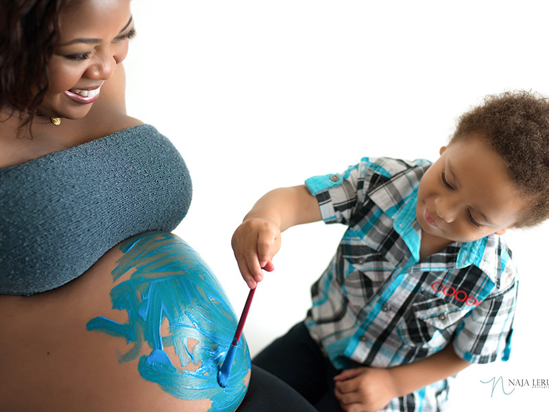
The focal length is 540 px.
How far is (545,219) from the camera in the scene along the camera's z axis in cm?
97

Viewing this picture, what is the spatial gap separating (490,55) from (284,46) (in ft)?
2.01

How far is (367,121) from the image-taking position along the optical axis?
173 cm

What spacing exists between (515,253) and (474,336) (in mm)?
658

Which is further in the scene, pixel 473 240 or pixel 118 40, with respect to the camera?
pixel 473 240

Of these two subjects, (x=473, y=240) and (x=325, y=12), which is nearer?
(x=473, y=240)

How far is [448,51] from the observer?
1614mm

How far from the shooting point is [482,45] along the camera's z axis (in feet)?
5.19

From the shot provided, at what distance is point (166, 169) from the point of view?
862 millimetres

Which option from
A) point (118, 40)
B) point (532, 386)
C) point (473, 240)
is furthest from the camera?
point (532, 386)

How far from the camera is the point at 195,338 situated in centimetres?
77

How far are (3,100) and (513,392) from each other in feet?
4.89

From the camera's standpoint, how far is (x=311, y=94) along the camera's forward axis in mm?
1706

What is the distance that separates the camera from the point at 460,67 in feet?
5.31

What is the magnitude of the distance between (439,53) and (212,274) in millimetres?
1105

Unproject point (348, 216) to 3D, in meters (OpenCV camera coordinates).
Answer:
(0.15, 0.02, 1.12)

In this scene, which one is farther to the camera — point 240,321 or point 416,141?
point 416,141

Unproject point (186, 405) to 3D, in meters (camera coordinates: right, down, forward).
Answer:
(-0.12, 0.28, 0.75)

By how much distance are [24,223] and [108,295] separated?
15 centimetres

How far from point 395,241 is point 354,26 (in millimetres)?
831

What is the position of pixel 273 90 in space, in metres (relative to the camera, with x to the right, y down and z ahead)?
(0.00, -0.36, 1.70)

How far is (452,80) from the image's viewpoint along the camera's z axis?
164 cm

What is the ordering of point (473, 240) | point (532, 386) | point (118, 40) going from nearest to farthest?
point (118, 40) → point (473, 240) → point (532, 386)
